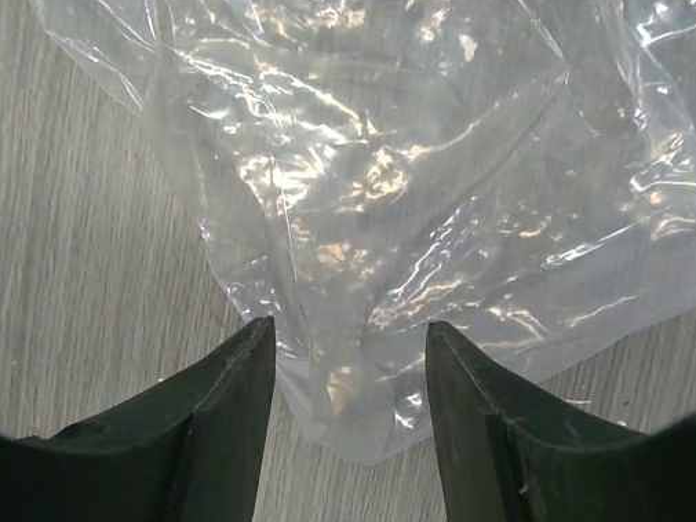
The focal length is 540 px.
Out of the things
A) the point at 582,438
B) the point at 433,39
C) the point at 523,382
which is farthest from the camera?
the point at 433,39

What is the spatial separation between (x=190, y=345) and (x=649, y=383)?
0.642 feet

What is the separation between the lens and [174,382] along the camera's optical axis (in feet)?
0.325

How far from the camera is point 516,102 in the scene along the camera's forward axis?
0.217 metres

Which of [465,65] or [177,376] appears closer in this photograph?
[177,376]

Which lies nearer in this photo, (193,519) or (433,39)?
(193,519)

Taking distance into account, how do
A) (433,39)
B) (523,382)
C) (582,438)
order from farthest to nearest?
1. (433,39)
2. (523,382)
3. (582,438)

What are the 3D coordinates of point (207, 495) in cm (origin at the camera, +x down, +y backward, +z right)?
(3.6, -8.3, -2.2)

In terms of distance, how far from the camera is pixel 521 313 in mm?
225

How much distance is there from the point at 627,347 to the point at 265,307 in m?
0.154

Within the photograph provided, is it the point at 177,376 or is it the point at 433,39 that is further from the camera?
the point at 433,39

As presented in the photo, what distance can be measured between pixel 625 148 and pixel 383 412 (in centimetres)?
14.8

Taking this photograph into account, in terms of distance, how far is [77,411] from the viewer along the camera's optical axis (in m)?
0.230

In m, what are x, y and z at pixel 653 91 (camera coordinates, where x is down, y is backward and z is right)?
(-0.069, -0.216, 0.124)

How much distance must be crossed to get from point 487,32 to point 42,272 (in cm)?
20.6

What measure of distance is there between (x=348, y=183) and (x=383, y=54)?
2.09 inches

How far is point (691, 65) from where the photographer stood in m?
0.215

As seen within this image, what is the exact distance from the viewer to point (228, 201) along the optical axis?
222 mm

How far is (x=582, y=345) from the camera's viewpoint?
0.225 m

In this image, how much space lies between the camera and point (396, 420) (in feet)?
0.755

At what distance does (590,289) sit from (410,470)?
0.355 ft

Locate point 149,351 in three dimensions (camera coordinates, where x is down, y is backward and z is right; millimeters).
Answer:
(38, -228, -83)

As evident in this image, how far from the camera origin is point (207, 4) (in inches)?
8.43
